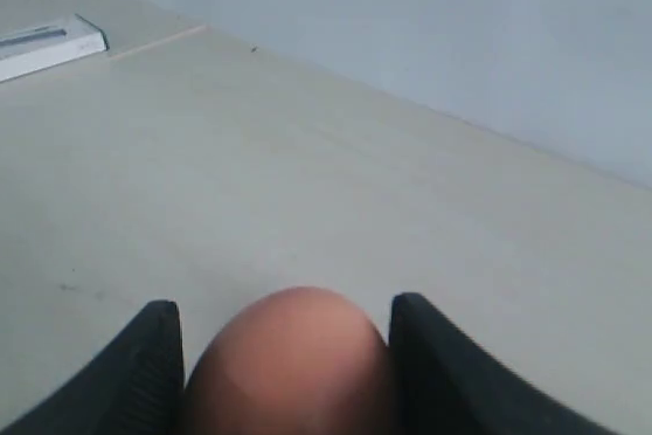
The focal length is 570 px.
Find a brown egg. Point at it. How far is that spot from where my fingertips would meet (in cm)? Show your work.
Where the fingertips would meet: pixel (283, 342), depth ≈ 12.0 cm
Brown egg: pixel (292, 395), depth ≈ 9.4 cm
Ahead = object depth - fingertip depth = 9.4 - 12.0 = -2.6 cm
Right of the fingertips ≈ 0.1 cm
Down from the fingertips ≈ 0.1 cm
Distance = √(ahead² + right² + down²) = √((-2.6)² + 0.1² + 0.1²) = 2.6 cm
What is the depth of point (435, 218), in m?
0.409
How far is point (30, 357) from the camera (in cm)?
33.9
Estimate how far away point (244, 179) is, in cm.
47.4
